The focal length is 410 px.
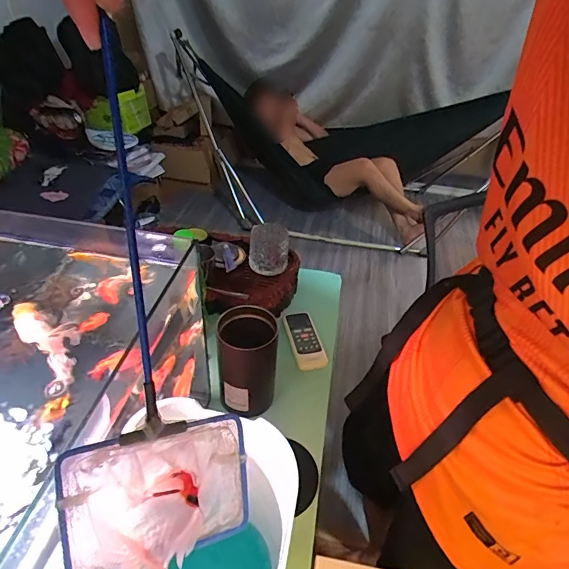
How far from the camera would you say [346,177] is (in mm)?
2269

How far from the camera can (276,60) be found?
254.4 centimetres

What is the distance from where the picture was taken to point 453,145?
249.1cm

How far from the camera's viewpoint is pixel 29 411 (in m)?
0.342

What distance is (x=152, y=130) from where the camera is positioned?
8.348 ft

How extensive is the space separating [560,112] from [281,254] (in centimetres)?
62.5

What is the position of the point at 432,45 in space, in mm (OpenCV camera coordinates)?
(868, -1404, 2432)

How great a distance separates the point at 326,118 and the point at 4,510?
278.7 cm

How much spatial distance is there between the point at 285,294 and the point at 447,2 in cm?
235.1

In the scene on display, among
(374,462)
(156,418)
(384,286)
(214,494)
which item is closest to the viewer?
(156,418)

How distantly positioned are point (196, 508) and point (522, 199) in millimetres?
297

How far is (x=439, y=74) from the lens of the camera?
2484 millimetres

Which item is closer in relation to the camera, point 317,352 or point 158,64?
point 317,352

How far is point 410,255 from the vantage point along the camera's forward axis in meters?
2.327

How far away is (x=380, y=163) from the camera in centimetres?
244.6

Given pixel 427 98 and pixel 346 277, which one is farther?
pixel 427 98

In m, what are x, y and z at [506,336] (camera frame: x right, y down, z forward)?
(0.185, 0.043, 0.345)

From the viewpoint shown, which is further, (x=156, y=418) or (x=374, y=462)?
(x=374, y=462)

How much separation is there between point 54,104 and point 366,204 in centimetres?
188.4

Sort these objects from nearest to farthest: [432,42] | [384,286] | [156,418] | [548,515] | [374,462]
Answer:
[156,418], [548,515], [374,462], [384,286], [432,42]

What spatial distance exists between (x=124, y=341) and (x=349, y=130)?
250.0cm

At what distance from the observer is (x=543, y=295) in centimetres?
28.1

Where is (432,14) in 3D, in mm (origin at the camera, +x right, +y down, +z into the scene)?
(839, -1536, 2352)
